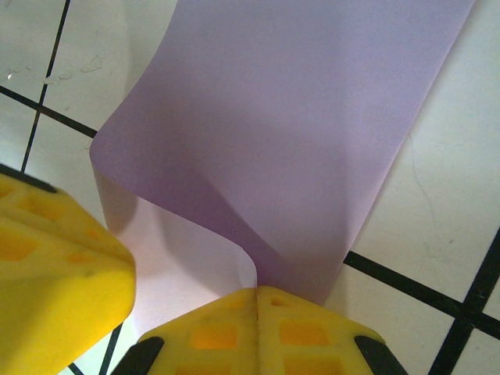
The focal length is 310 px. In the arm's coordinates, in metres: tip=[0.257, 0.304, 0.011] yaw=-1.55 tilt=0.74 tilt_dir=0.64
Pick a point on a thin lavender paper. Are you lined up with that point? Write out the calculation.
Thin lavender paper: pixel (261, 128)
Where the gripper would land if it went straight down: (260, 303)
Offset right in the picture ≈ 0.003 m
Offset up in the picture ≈ 0.054 m
Picture right, in the arm's axes = (cos(yaw), sin(yaw)) = (cos(-1.55), sin(-1.55)) = (0.021, -1.000)
Picture up, in the arm's axes = (-sin(yaw), cos(yaw)) = (1.000, 0.021)
Move = offset right × picture right + offset up × picture up = 0.003 × (0.021, -1.000) + 0.054 × (1.000, 0.021) = (0.054, -0.002) m
New position = tip + move = (0.257, 0.304) + (0.054, -0.002) = (0.311, 0.302) m
Length of the move = √(0.054² + (-0.002)²) = 0.054 m
Lined up (within 0.02 m)? 0.054 ≥ 0.02, so no
